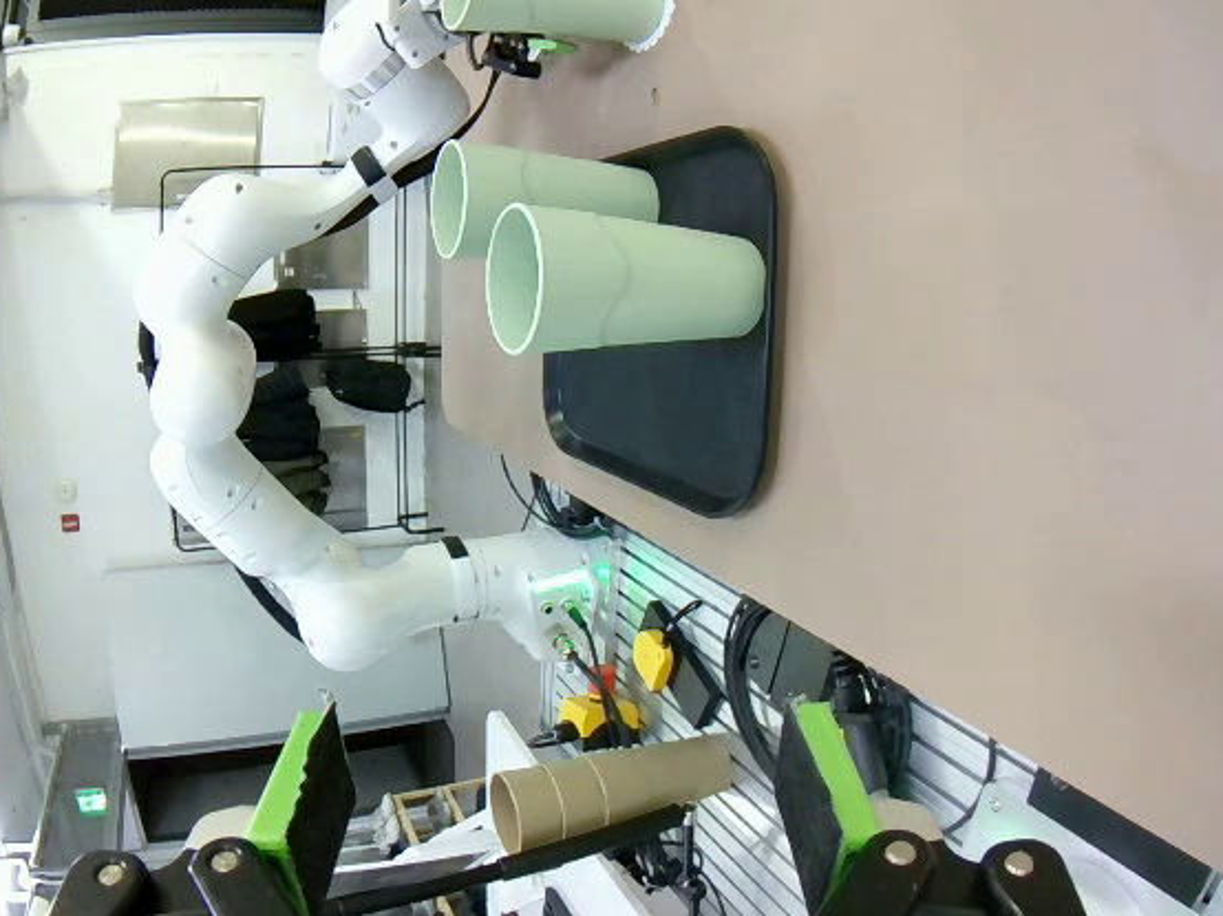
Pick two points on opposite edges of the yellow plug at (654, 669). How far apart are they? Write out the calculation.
True size ~ 7.0 cm
Edge pixels: (654, 630), (654, 691)
Size in the image = 691 - 630 = 61 px
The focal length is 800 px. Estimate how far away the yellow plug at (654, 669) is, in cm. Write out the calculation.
Distance = focal length * true size / size in the image = 800 * 7.0 / 61 = 91.8 cm
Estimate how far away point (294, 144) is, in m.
3.900
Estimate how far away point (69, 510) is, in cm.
400.7
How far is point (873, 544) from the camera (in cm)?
41.4
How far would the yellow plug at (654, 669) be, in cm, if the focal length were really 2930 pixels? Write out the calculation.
Distance = focal length * true size / size in the image = 2930 * 7.0 / 61 = 336.2 cm
